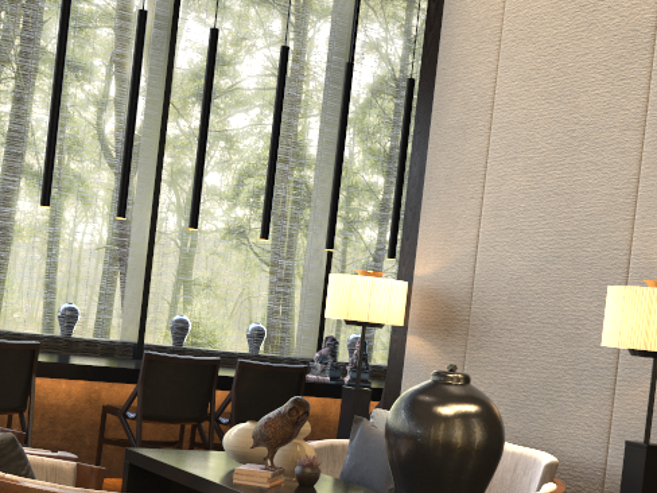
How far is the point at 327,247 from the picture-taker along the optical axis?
8047 mm

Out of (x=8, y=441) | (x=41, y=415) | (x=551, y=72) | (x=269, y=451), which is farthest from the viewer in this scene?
(x=41, y=415)

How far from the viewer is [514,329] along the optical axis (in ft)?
16.8

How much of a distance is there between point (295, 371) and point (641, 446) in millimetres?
3229

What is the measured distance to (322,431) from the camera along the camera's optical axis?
8.00 meters

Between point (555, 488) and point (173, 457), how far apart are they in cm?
142

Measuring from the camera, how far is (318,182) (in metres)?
9.44

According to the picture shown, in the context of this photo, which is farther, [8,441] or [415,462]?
[8,441]

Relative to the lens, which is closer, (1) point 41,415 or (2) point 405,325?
(2) point 405,325

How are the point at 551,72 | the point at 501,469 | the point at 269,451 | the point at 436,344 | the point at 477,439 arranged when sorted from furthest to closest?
1. the point at 436,344
2. the point at 551,72
3. the point at 501,469
4. the point at 269,451
5. the point at 477,439

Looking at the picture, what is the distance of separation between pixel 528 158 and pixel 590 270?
66 centimetres

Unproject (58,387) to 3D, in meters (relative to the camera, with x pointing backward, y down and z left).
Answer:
(-7.06, 0.84, 1.60)

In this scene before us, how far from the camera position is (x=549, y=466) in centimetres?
432

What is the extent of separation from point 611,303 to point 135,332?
522 centimetres

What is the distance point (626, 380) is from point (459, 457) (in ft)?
5.94

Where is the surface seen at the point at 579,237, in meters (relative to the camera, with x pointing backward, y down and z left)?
(-4.84, -0.03, -1.02)

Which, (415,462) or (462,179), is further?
(462,179)

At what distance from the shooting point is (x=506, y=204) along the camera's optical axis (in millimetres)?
5274

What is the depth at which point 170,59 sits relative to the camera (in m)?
8.74

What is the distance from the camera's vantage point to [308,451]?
13.5ft

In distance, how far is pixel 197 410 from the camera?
6724mm

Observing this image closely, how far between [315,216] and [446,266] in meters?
3.91

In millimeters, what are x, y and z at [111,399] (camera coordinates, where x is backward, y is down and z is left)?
(-7228, 930, 1319)
